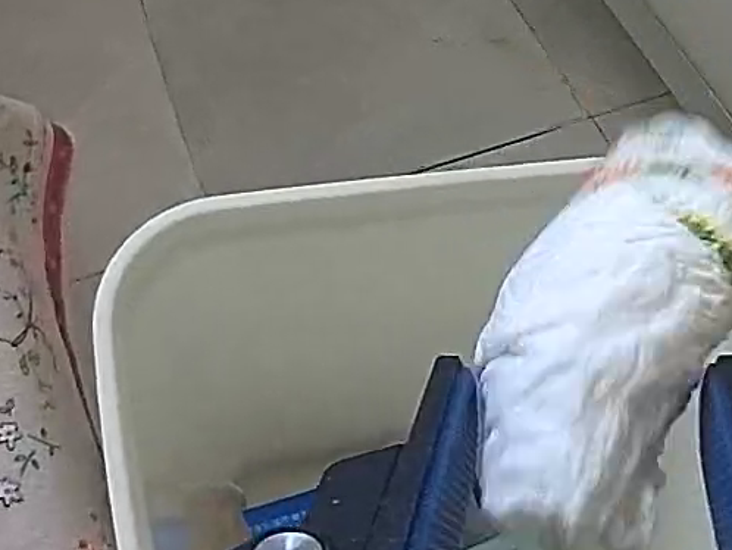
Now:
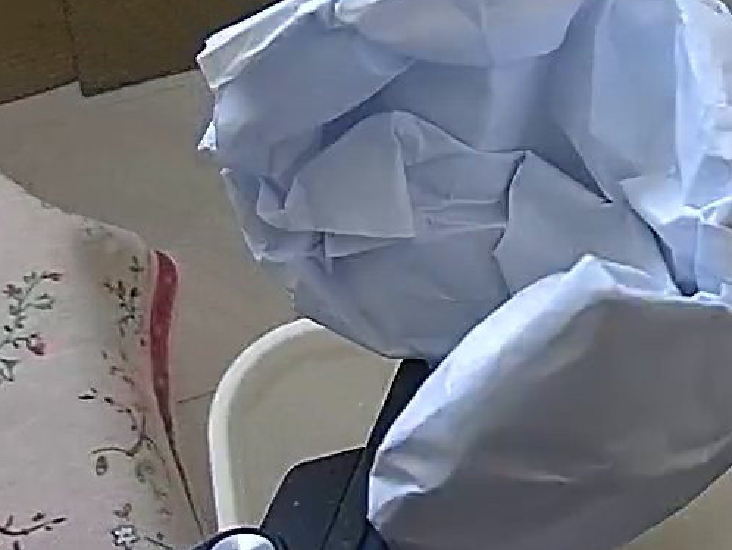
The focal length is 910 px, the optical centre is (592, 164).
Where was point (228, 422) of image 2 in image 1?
[115, 307]
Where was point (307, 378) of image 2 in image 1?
[206, 261]
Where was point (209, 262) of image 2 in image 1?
[106, 135]
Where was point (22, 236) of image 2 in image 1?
out of view
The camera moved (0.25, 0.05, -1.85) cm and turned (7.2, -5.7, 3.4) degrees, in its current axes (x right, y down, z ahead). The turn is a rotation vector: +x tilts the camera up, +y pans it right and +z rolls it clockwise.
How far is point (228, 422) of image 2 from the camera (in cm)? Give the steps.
Same point in image 1: (115, 307)
Lens distortion: too large to triangulate
Depth by eye ≈ 27.0 cm
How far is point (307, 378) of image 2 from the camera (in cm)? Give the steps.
Same point in image 1: (206, 261)
Lens distortion: too large to triangulate
Depth by eye ≈ 30.2 cm
